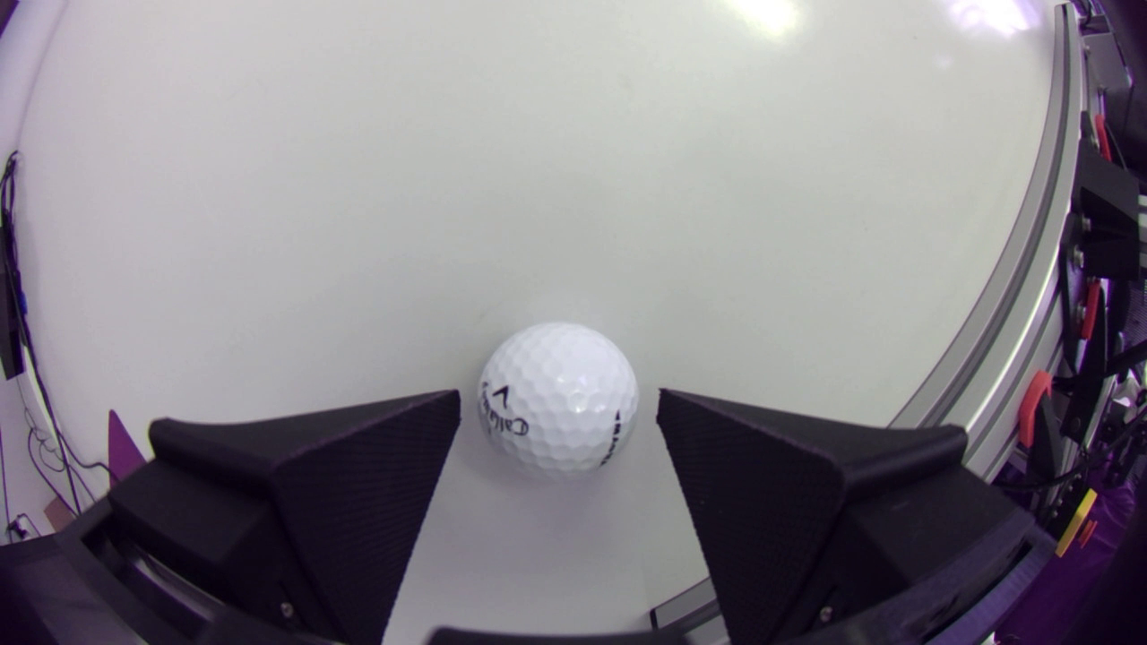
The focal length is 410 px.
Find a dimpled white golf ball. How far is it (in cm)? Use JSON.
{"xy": [559, 383], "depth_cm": 8.9}
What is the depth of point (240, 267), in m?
0.126
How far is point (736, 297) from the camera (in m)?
0.123
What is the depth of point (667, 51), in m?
0.109
